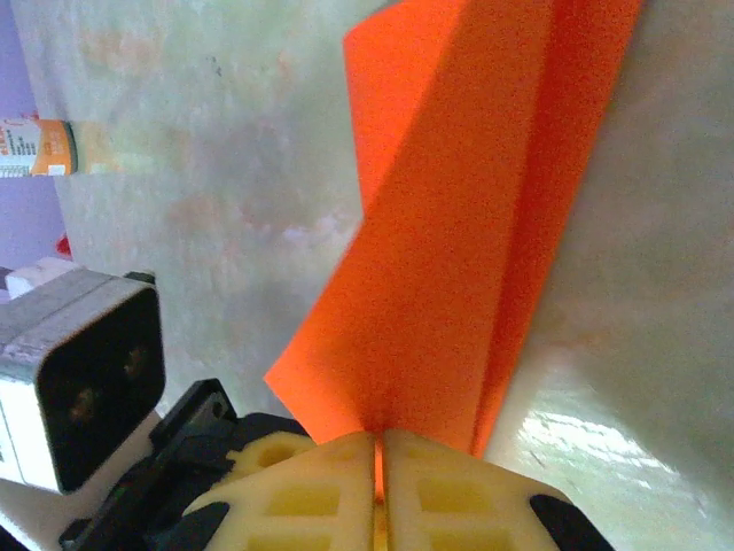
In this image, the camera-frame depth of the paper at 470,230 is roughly 9.5 centimeters.
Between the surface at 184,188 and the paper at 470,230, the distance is 19.7 centimeters.
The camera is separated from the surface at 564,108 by 8.4 centimeters.
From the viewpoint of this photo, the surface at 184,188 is 24.4 centimeters away.
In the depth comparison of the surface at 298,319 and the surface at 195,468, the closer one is the surface at 195,468.
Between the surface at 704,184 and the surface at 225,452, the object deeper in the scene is the surface at 225,452.
